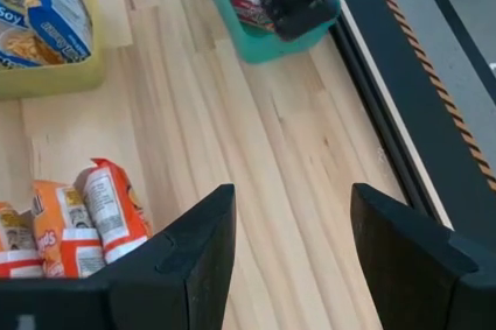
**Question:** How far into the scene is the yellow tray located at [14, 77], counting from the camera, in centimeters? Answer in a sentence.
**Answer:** The depth of the yellow tray located at [14, 77] is 38.0 centimetres.

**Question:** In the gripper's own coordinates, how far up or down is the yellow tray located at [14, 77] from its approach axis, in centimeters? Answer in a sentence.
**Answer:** The up/down move of the end effector in its own frame that lines it up with the yellow tray located at [14, 77] is 2.5 centimetres down.

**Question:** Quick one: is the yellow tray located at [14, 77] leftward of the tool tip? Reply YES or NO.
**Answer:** YES

